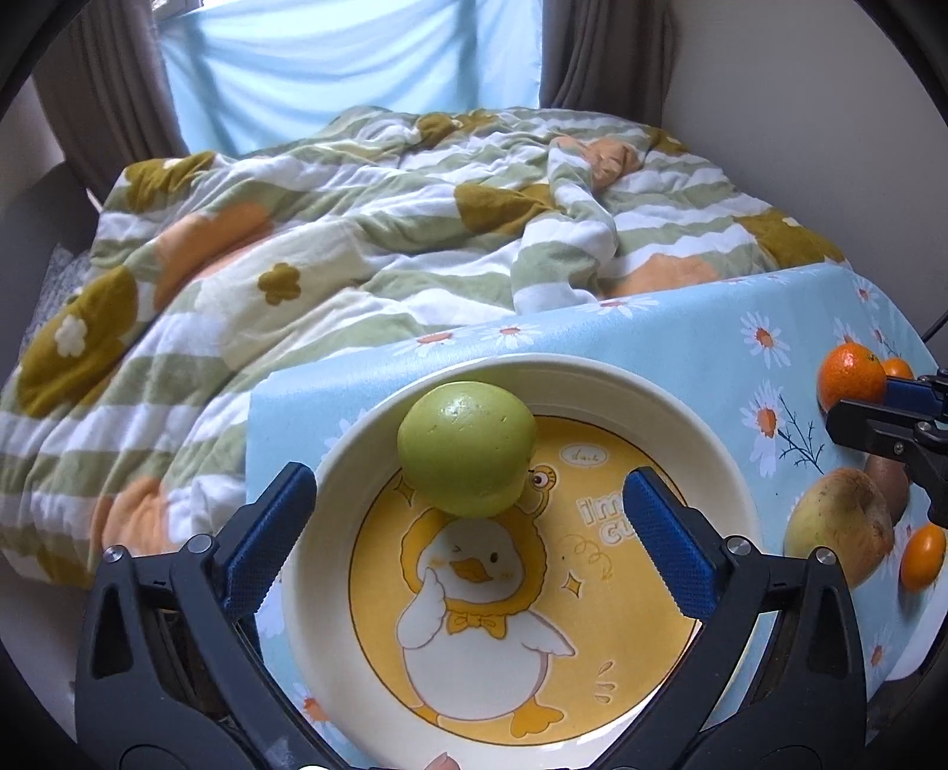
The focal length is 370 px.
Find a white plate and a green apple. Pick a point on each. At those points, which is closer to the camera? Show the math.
White plate: at (614, 399), depth ≈ 16.1 cm
Green apple: at (466, 437), depth ≈ 12.6 cm
Depths: 12.6 < 16.1
Closer: green apple
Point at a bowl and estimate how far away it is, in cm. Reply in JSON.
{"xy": [518, 637], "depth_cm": 12.0}
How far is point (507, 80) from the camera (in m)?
1.066
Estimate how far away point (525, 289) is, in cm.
40.3
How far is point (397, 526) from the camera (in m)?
0.148
